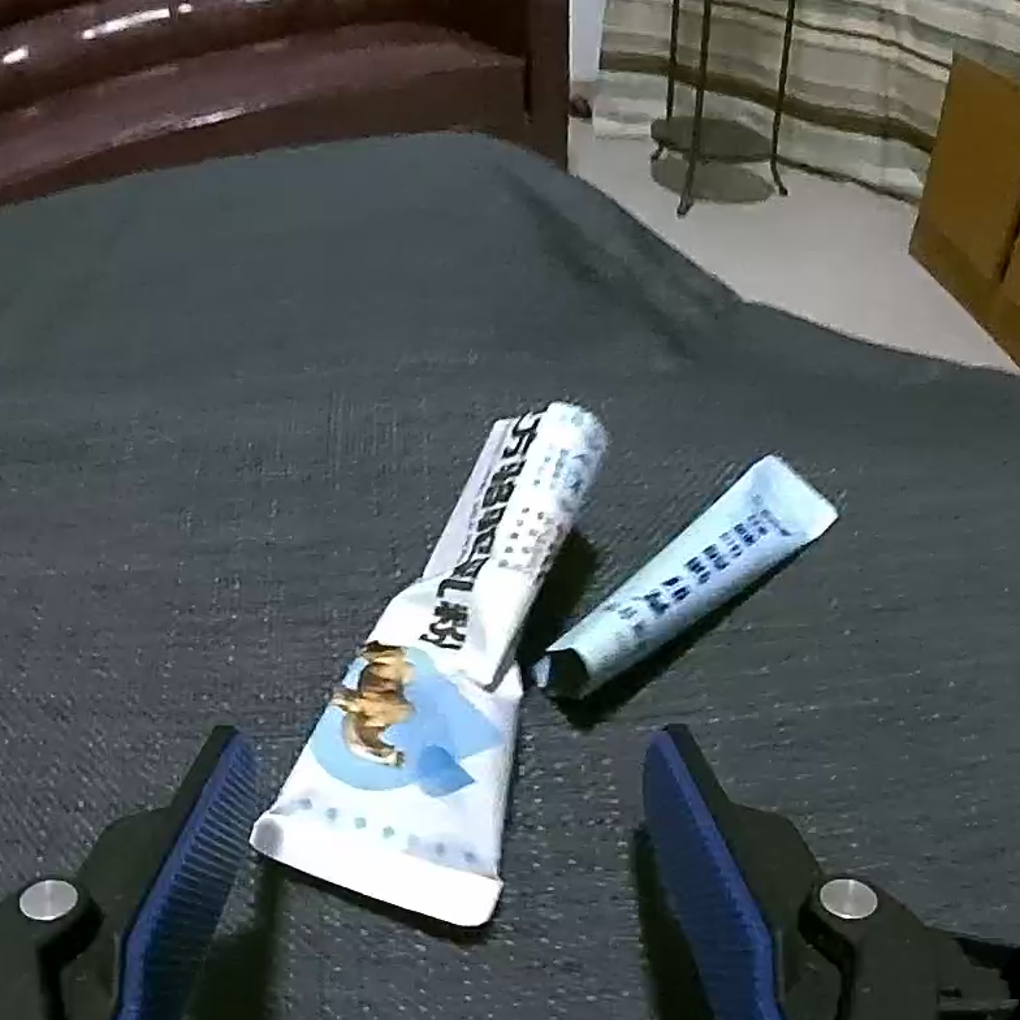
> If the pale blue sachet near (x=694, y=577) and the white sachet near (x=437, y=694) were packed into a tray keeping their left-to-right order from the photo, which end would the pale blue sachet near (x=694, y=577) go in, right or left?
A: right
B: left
A
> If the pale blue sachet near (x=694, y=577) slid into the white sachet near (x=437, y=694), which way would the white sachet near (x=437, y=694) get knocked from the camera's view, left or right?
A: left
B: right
A
